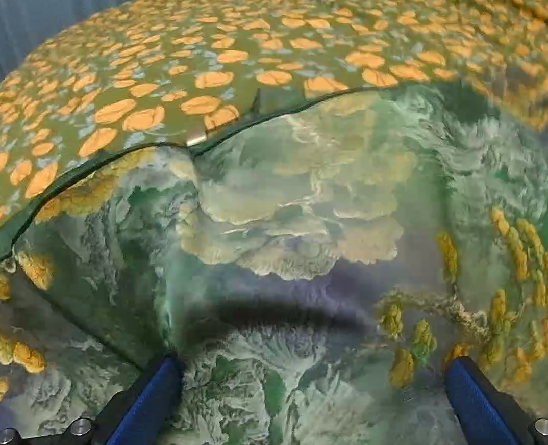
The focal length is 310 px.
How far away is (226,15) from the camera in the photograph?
570mm

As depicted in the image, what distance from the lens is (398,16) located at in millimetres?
596

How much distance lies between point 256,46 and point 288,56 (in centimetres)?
7.2

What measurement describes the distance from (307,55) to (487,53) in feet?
1.33

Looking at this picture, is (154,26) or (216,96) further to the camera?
(154,26)

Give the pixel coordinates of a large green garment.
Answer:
[315,250]

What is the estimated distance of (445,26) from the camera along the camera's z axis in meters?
0.57

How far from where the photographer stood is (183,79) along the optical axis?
1.120ft

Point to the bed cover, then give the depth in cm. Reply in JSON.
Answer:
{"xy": [263, 51], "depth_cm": 38.3}

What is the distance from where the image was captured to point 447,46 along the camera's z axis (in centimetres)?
46.3

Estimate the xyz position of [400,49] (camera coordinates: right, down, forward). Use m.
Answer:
(0.183, -0.280, 0.411)

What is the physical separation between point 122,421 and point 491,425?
0.342 ft

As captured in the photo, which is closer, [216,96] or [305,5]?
[216,96]

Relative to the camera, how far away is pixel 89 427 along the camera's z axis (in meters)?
0.06

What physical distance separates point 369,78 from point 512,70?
365 millimetres

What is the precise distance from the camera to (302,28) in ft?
1.55

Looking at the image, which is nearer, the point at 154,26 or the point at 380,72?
the point at 380,72

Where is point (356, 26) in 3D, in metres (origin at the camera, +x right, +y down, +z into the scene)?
(0.140, -0.381, 0.501)

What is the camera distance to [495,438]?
55 mm
